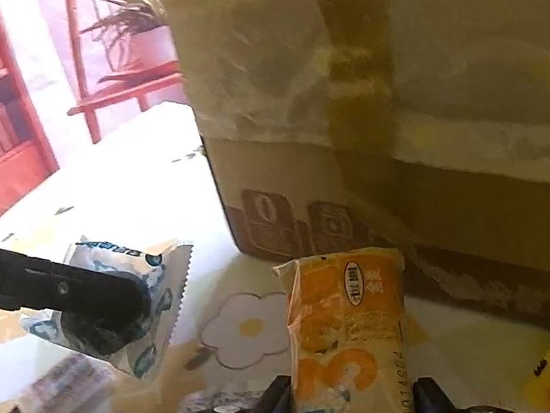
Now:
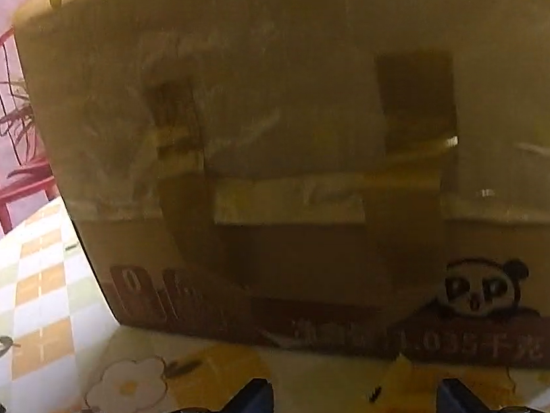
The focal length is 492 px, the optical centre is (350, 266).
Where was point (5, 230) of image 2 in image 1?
[94, 137]
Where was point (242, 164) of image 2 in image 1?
[437, 98]
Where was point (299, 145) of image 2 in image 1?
[512, 87]
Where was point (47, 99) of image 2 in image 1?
out of view
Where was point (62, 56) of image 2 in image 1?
out of view
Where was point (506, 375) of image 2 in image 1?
out of view
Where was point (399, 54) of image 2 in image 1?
out of view
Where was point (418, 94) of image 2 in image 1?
out of view
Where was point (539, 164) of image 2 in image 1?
out of view
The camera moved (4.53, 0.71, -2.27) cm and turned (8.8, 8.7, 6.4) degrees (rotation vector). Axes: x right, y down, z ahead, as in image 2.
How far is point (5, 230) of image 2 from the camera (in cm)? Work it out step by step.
In image 1: (94, 137)
Lens distortion: too large to triangulate
Depth by eye ≈ 85.0 cm
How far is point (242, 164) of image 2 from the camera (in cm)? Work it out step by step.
In image 1: (437, 98)
Lens distortion: too large to triangulate
Depth by eye ≈ 20.1 cm
